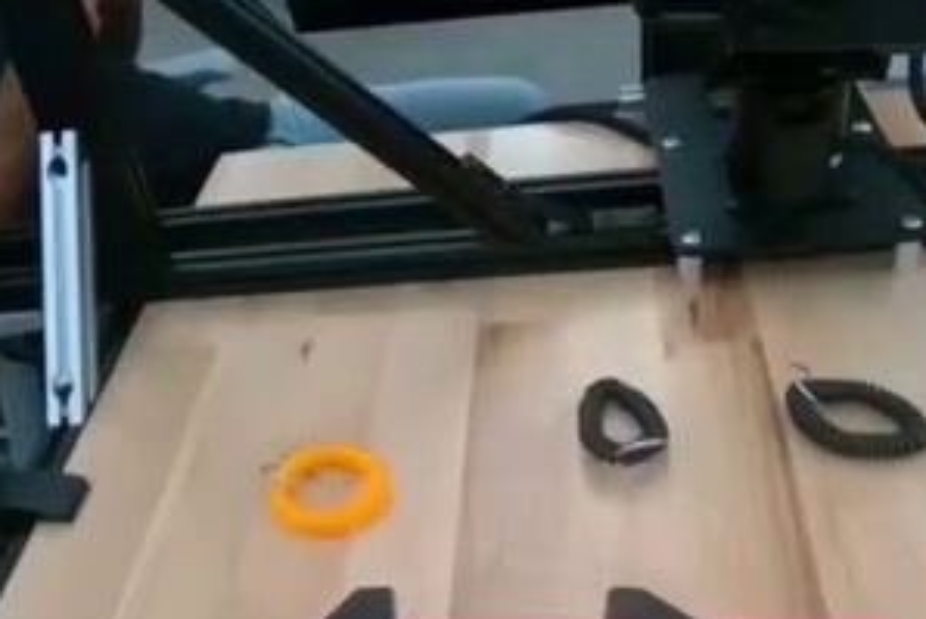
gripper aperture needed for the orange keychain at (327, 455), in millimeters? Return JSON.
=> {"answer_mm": 54}
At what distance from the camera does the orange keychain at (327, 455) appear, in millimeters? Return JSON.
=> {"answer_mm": 461}
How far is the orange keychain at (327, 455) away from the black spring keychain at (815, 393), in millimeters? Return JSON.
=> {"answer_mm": 219}
